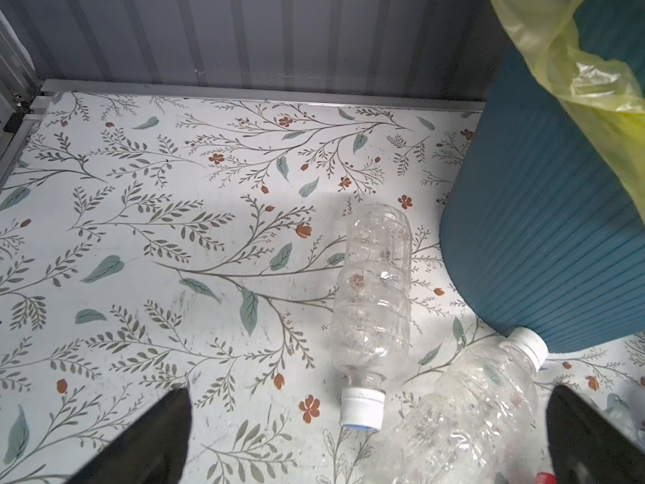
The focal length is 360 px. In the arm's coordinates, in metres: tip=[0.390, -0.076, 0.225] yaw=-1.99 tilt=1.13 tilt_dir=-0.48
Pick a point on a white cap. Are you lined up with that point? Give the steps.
White cap: pixel (361, 414)
Where the gripper would land if it went straight down: (325, 468)
Error right in the image ≈ 0.020 m
Error up in the image ≈ 0.026 m
Image right, in the arm's axes = (cos(yaw), sin(yaw)) = (cos(-1.99), sin(-1.99)) = (-0.407, -0.913)
Image up, in the arm's axes = (-sin(yaw), cos(yaw)) = (0.913, -0.407)
Move = error right × image right + error up × image up = 0.020 × (-0.407, -0.913) + 0.026 × (0.913, -0.407) = (0.016, -0.029) m
Goal = tip + move = (0.390, -0.076) + (0.016, -0.029) = (0.406, -0.105) m
Distance to move = √(0.016² + (-0.029)²) = 0.033 m
Lined up (within 0.02 m)? 0.033 ≥ 0.02, so no
